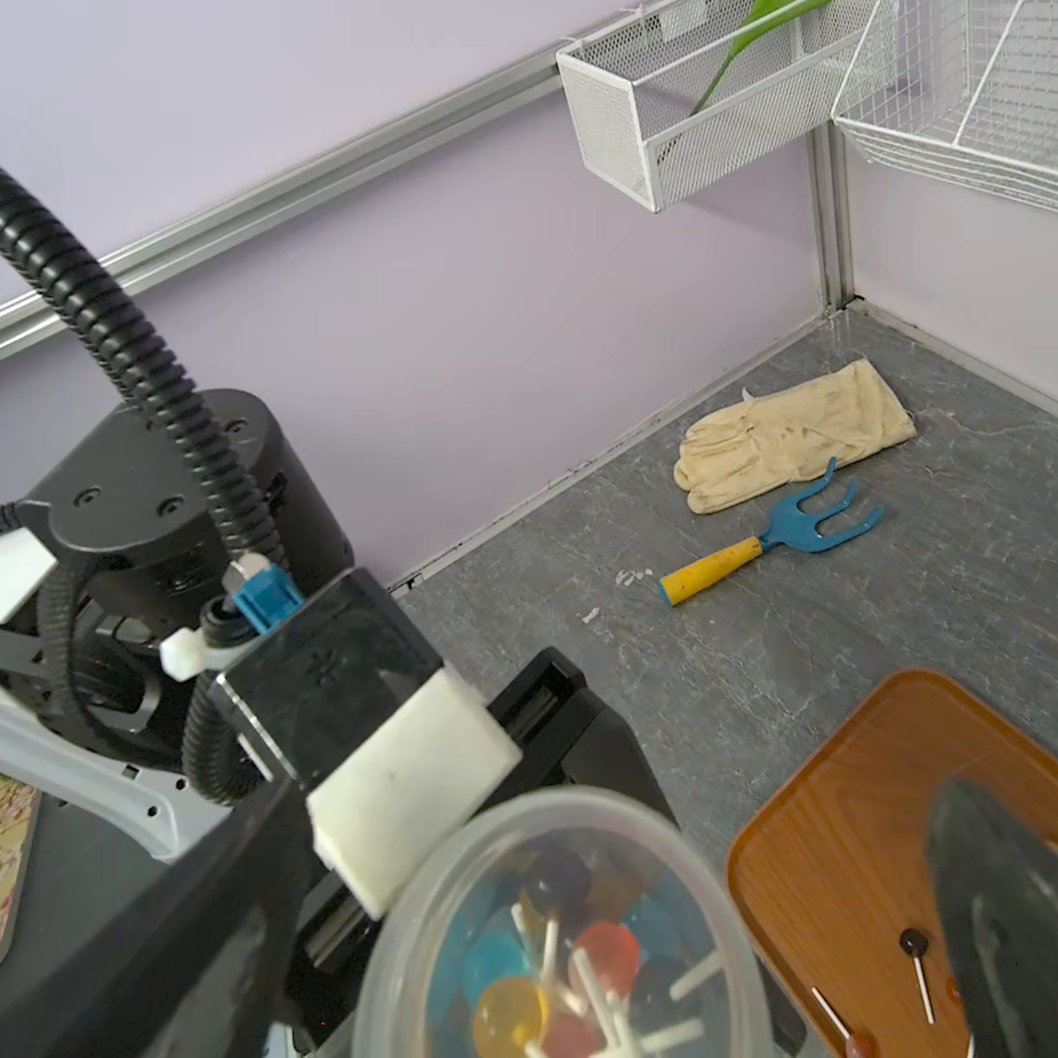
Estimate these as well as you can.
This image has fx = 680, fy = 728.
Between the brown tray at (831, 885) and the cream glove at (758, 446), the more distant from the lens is the cream glove.
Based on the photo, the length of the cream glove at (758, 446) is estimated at 245 mm.
